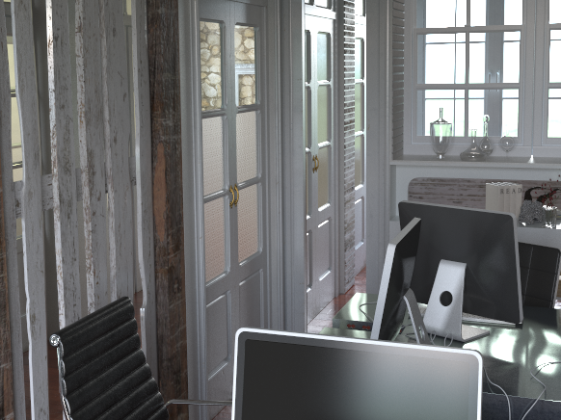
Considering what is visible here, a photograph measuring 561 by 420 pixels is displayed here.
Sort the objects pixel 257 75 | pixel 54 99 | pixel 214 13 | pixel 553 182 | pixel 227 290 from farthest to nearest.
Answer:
pixel 553 182 → pixel 257 75 → pixel 227 290 → pixel 214 13 → pixel 54 99

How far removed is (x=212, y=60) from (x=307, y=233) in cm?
199

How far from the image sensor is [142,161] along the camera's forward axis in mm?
3452

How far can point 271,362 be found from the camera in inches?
67.6

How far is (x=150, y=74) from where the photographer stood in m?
3.51

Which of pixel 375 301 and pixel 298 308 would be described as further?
pixel 298 308

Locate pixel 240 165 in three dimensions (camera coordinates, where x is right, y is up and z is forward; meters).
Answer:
(-0.22, 0.24, 4.57)

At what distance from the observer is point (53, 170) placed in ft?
9.39

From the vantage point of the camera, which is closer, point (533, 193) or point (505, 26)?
point (505, 26)

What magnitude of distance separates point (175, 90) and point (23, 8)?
3.49 ft

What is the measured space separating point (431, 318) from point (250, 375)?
1634 mm

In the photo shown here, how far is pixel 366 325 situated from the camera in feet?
11.3

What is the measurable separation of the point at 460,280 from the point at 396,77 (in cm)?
199

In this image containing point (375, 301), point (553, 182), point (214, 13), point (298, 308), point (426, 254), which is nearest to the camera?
point (426, 254)

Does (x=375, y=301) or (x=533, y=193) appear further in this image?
(x=533, y=193)

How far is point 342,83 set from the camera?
6.41 meters

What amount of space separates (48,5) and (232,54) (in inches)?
65.7

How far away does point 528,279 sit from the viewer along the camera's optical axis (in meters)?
3.98

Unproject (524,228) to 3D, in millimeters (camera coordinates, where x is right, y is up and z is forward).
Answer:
(1319, -99, 4720)

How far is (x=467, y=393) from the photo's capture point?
1.60 m

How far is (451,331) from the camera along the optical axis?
10.4 ft

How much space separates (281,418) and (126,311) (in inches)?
42.6

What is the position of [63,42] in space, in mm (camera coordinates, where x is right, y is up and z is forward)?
(-742, 571, 2858)
